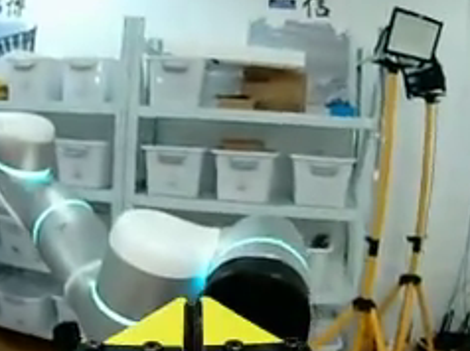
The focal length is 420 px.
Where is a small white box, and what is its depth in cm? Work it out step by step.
Position in the image: (176, 168)
Edges: (147, 171), (202, 171)
Size in the image = 202 - 147 = 55 px
Physical size ≈ 25.6 cm
Depth = focal length × physical size / size in the image = 420 × 25.6 / 55 = 195.5 cm
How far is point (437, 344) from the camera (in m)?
2.09
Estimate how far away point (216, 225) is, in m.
2.31
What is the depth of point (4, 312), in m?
2.04
